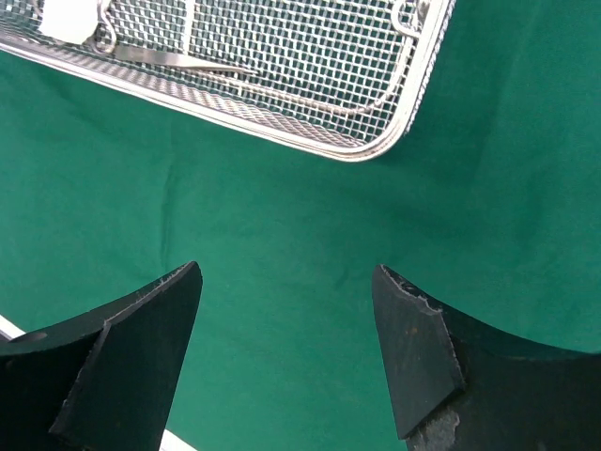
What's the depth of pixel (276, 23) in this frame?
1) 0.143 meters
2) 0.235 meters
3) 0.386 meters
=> 2
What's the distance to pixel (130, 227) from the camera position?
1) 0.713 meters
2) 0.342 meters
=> 2
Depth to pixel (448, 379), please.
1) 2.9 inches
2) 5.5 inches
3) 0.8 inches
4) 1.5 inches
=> 1
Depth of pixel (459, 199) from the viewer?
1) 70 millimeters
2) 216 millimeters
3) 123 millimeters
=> 2
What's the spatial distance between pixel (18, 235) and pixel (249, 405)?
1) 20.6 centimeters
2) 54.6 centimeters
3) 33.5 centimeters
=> 3
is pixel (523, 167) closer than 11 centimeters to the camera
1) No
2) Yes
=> 1
